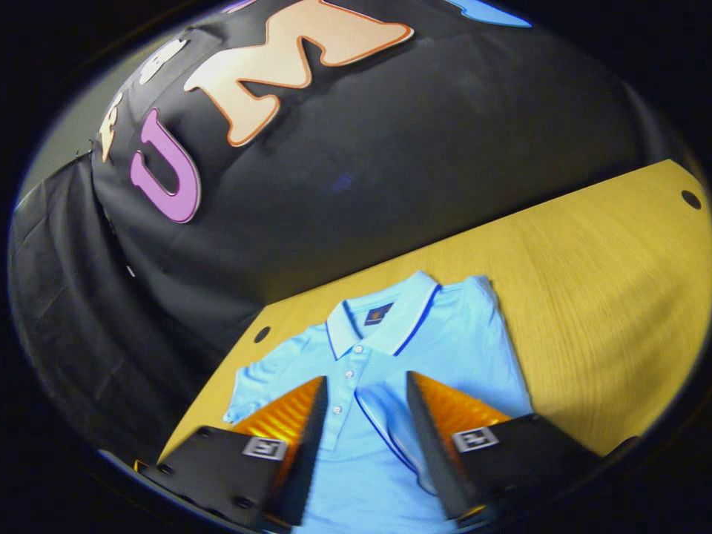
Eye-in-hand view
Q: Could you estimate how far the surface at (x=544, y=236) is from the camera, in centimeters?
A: Depth: 22.2 cm.
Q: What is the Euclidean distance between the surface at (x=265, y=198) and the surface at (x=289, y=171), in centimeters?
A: Roughly 7.5 cm in a straight line.
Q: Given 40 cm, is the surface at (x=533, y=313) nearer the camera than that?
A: yes
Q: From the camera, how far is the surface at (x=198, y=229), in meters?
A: Roughly 0.460 m.
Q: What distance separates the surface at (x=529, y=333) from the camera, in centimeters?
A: Maybe 15.1 cm.
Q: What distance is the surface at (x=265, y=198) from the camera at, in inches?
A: 15.2 in.
